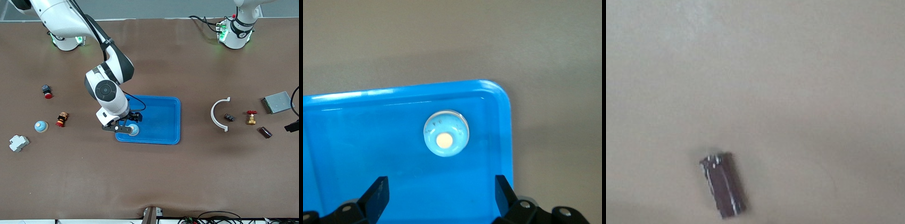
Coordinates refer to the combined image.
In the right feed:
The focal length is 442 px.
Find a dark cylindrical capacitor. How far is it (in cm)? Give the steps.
Location: (722, 184)
Edge pixels: (714, 154), (737, 216)
Apparent size = √((737 - 714)² + (216 - 154)²) = 66 px
Actual size ≈ 6.5 cm
Depth = focal length · actual size / apparent size = 442 · 6.5 / 66 = 43.5 cm
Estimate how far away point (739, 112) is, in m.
0.438
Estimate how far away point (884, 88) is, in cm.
43.4
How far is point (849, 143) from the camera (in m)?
0.445
